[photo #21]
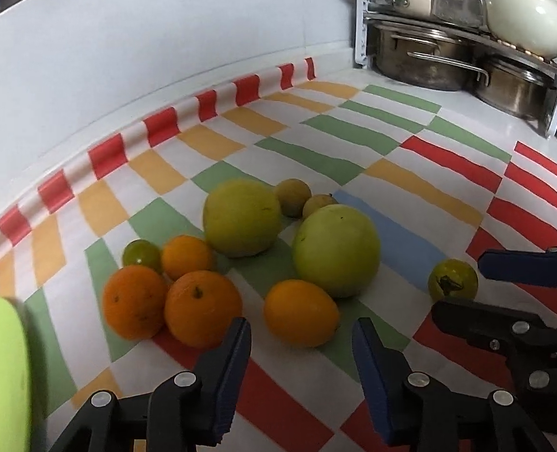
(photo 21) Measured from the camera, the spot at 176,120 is 33.3 cm away.
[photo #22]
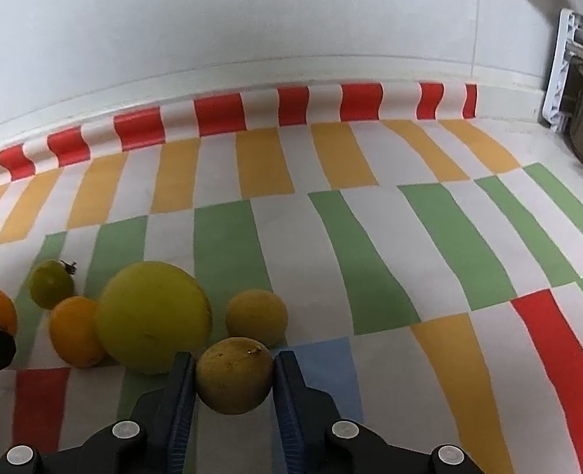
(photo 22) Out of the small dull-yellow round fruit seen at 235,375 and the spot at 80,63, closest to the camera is the small dull-yellow round fruit seen at 235,375.
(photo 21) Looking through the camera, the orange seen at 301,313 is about 12.8 cm away.
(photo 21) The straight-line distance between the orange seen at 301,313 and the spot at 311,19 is 49.6 cm.
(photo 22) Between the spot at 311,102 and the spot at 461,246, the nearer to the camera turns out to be the spot at 461,246.
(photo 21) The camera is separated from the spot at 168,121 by 32.5 cm.
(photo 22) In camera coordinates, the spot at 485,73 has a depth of 34.7 cm.
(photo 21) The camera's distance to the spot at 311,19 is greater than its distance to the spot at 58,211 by 15.4 cm.
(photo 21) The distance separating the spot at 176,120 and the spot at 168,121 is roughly 1.0 cm.
